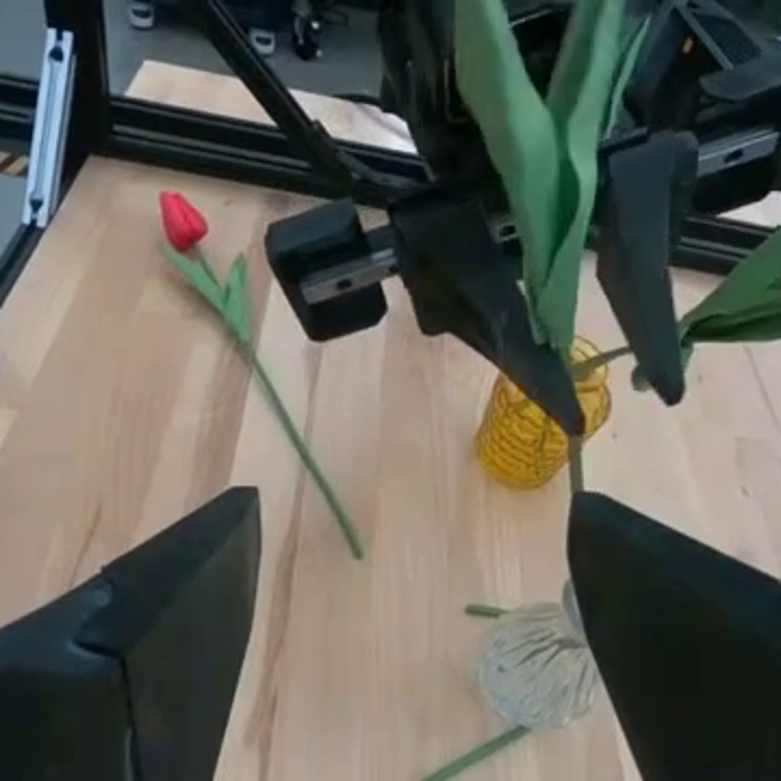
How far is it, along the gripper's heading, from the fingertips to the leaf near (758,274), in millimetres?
In the pointing direction, the distance still to close between the jaws and the leaf near (758,274) is 146 millimetres.
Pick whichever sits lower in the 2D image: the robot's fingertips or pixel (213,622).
Pixel (213,622) is lower in the 2D image.
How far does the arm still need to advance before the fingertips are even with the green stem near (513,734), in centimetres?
The forward offset of the green stem near (513,734) from the gripper's fingertips along the tool axis is 18.8 centimetres.
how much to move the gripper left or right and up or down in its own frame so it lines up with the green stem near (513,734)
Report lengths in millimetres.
To line the gripper up with the green stem near (513,734) in its own frame, it should move 73 millimetres to the right and 244 millimetres down.
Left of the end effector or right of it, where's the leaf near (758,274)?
Compared with the jaws, the leaf near (758,274) is off to the right.
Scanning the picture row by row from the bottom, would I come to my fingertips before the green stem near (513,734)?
No.
